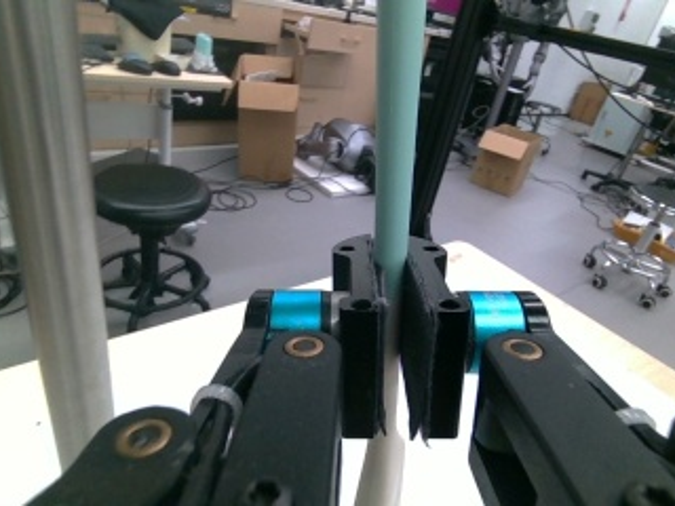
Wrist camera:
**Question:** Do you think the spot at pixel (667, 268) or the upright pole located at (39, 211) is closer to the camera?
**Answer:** the upright pole located at (39, 211)

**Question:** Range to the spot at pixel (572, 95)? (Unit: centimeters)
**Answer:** around 509.9 cm

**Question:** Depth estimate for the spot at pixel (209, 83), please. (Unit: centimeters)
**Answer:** around 147.3 cm

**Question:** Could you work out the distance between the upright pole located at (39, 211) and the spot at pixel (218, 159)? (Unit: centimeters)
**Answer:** around 262.8 cm

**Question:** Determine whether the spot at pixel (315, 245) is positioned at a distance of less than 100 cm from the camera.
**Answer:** nope

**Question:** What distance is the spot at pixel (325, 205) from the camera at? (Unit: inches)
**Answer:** around 92.2 in

